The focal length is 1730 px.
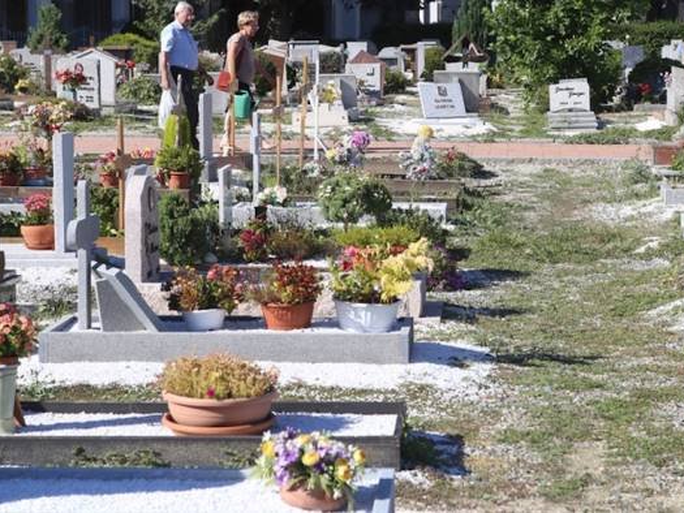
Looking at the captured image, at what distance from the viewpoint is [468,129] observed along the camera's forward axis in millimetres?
29613

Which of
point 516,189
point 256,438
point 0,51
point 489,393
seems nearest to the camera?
point 256,438

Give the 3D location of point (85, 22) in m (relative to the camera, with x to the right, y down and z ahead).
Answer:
(-8.17, -7.44, 55.40)

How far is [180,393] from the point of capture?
9.45 meters

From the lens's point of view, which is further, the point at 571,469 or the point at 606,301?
the point at 606,301

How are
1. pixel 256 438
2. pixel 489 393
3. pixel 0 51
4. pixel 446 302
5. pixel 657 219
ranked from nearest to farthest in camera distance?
pixel 256 438 < pixel 489 393 < pixel 446 302 < pixel 657 219 < pixel 0 51

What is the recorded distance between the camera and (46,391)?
36.7 feet

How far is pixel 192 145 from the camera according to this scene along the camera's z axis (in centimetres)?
1851

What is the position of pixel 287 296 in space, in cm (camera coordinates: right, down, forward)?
(-38, 28, 1202)

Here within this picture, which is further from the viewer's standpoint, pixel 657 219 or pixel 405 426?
pixel 657 219

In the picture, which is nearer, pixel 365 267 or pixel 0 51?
pixel 365 267

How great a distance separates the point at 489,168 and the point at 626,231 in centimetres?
640

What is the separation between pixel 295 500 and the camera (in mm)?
7863

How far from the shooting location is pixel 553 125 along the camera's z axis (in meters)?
30.5

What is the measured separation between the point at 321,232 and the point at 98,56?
17439 millimetres

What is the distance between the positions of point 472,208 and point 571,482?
11.4m

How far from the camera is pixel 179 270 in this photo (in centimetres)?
1359

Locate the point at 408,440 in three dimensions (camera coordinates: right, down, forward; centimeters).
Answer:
(37, 101, 953)

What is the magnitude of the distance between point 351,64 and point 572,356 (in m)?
25.1

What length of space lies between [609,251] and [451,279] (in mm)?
2988

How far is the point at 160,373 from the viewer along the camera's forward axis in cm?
1148

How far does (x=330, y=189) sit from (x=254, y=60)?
512cm

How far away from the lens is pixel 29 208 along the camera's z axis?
15829mm
